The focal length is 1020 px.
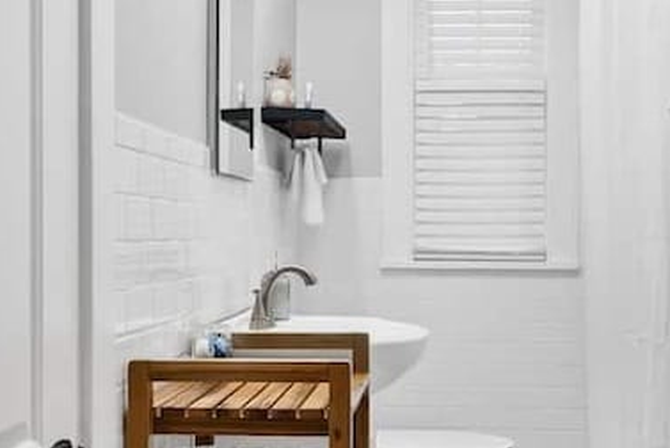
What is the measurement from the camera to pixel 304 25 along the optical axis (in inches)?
150

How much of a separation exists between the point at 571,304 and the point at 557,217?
0.32 meters

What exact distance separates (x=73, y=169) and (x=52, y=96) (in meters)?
0.11

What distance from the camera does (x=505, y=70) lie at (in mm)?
3725

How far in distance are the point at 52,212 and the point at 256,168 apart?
181 centimetres

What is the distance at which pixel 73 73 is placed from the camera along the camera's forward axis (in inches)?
50.4

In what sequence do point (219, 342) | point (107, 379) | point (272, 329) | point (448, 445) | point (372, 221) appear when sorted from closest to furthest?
1. point (107, 379)
2. point (219, 342)
3. point (272, 329)
4. point (448, 445)
5. point (372, 221)

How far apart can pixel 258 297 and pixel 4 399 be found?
166cm

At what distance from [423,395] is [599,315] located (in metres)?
0.79

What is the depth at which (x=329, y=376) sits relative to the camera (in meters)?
1.77

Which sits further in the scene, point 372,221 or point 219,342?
point 372,221

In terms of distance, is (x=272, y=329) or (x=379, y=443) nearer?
(x=272, y=329)

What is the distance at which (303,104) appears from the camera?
12.1 ft

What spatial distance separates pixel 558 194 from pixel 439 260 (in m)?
0.49

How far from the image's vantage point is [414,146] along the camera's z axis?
375 cm

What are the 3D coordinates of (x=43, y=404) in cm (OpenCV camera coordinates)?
(-33, 21, 119)

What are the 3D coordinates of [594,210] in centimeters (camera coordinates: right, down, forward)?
(85, -4, 330)

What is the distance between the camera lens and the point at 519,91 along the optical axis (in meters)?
3.70

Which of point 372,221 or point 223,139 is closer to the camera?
point 223,139

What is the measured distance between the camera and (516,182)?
146 inches

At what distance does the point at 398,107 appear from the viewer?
12.3 feet

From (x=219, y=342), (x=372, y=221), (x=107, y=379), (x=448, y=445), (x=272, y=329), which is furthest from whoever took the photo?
(x=372, y=221)

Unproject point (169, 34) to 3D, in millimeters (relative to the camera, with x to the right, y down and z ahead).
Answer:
(-336, -387, 2125)
